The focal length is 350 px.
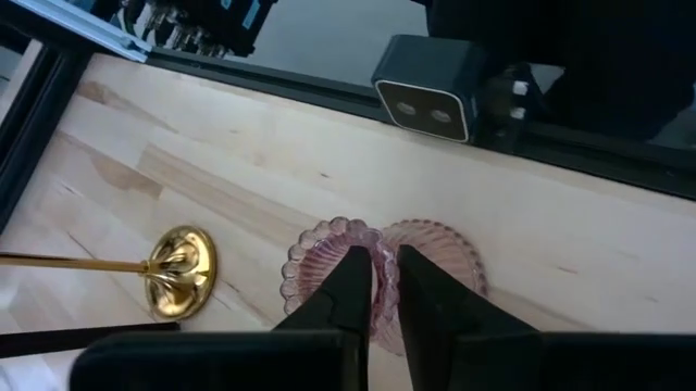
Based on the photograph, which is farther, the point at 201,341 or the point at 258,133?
the point at 258,133

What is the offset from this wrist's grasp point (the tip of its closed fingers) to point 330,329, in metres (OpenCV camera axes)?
(-0.014, 0.003, -0.051)

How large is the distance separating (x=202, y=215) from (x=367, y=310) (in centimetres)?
23.5

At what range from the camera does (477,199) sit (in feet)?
0.620

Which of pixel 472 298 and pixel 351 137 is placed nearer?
pixel 472 298

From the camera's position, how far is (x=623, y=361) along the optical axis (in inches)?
1.39

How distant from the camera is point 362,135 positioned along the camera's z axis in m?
0.226

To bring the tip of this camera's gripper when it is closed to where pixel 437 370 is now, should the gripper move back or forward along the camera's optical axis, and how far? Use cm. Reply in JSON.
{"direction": "back", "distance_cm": 4.3}

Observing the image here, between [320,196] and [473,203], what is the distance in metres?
0.096

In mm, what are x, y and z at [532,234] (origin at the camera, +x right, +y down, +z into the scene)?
(91, 18, 175)

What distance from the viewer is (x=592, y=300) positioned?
0.158 m

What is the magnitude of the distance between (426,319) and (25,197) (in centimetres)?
47.8

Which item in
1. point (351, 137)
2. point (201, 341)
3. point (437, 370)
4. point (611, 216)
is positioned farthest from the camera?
point (351, 137)

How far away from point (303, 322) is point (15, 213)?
476mm

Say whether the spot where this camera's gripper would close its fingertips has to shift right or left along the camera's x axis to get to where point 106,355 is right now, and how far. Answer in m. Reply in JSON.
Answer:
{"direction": "left", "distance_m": 0.035}

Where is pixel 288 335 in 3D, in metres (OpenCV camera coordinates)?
(-0.006, 0.014, 0.036)

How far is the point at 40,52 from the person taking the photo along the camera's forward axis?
38.1cm

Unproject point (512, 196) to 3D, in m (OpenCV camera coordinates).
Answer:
(0.084, -0.002, 0.182)

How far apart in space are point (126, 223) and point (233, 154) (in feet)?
0.403

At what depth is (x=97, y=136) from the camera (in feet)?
1.129

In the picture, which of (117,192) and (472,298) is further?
(117,192)

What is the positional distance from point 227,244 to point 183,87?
155mm

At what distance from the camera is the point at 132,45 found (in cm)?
34.2

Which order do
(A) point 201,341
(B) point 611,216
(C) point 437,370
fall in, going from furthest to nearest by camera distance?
(B) point 611,216 → (C) point 437,370 → (A) point 201,341

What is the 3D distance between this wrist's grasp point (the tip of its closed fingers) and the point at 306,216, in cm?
13.0

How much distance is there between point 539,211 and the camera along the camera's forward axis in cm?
17.6

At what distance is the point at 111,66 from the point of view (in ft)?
1.168
